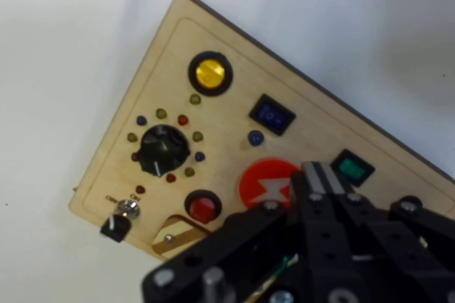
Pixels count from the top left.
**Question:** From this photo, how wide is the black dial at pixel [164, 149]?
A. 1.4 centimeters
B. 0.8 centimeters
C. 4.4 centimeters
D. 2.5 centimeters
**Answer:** D

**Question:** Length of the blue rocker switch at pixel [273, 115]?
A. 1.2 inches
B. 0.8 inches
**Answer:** B

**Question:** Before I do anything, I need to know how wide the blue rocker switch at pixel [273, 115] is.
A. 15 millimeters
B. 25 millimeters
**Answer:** A

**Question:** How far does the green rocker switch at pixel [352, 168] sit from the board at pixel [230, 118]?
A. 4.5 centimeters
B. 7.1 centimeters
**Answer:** B

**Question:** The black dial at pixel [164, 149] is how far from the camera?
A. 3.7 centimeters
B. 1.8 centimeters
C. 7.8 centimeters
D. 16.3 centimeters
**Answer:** D

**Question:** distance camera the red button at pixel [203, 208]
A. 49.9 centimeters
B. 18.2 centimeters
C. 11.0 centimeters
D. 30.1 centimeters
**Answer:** B

